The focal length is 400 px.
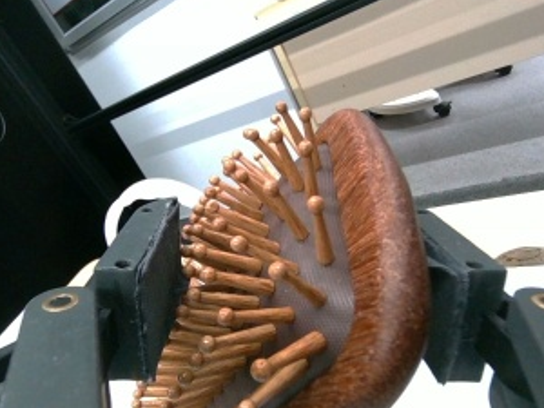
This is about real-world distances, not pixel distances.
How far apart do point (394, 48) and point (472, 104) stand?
2.218 feet

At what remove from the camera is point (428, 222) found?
0.336ft

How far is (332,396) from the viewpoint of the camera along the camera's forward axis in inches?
2.80

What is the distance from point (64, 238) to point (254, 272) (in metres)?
1.508

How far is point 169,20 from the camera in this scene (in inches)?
49.65

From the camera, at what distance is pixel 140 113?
1.529 metres

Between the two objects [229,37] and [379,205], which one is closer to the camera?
[379,205]

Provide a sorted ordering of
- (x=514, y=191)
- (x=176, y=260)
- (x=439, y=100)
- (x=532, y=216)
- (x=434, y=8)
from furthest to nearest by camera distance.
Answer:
(x=439, y=100) → (x=514, y=191) → (x=434, y=8) → (x=532, y=216) → (x=176, y=260)

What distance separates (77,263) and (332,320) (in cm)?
156.8

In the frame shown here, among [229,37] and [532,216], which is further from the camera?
[229,37]

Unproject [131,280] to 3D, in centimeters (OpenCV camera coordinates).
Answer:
(-2.8, 1.5, 7.6)

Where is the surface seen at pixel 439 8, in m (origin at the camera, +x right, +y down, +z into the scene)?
(0.446, -0.524, 1.080)

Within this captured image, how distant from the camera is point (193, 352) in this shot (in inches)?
3.68

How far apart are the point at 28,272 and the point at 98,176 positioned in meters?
0.413

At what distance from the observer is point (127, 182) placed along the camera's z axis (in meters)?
1.422

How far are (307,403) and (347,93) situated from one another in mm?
1312

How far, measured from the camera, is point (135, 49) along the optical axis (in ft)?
4.446

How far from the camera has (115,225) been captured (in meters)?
0.188

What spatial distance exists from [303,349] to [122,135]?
169.5 cm

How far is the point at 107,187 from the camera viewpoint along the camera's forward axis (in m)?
1.410

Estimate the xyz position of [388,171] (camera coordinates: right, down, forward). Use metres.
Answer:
(0.024, -0.007, 0.083)

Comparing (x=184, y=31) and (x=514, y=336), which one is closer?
(x=514, y=336)

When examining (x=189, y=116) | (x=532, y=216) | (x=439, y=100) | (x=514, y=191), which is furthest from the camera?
(x=439, y=100)
